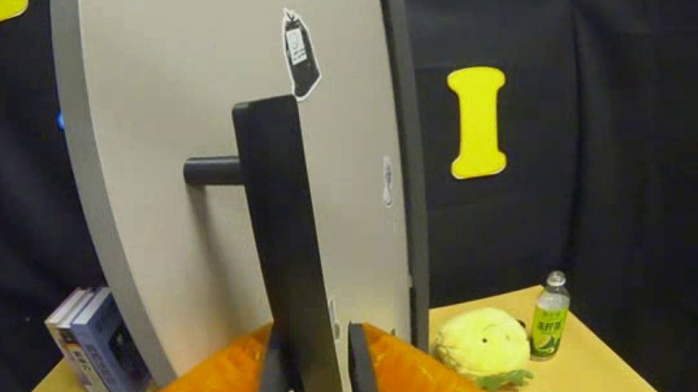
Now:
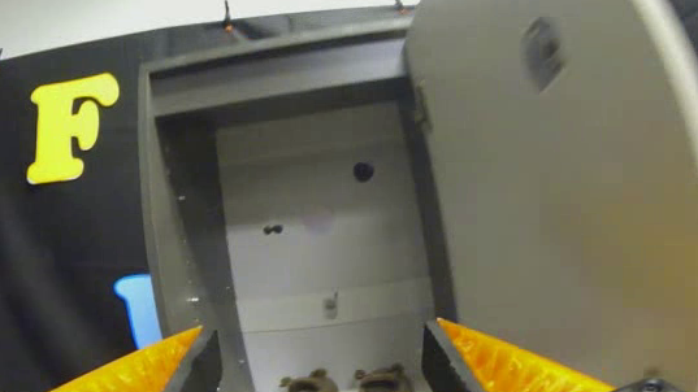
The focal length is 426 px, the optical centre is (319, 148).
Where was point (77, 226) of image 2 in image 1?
[22, 63]
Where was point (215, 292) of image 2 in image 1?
hidden
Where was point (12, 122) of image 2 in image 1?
out of view
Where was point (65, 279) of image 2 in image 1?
[11, 120]
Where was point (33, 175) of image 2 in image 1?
out of view
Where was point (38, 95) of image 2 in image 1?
out of view
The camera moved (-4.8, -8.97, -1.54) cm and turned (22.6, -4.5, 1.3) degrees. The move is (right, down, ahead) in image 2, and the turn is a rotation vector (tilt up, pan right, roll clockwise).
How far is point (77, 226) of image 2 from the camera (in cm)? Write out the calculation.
Same point in image 1: (22, 63)
Lens distortion: too large to triangulate
Depth by eye ≈ 87.8 cm
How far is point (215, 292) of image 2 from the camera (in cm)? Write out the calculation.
Same point in image 1: hidden, so can't triangulate
Depth by eye ≈ 59.9 cm
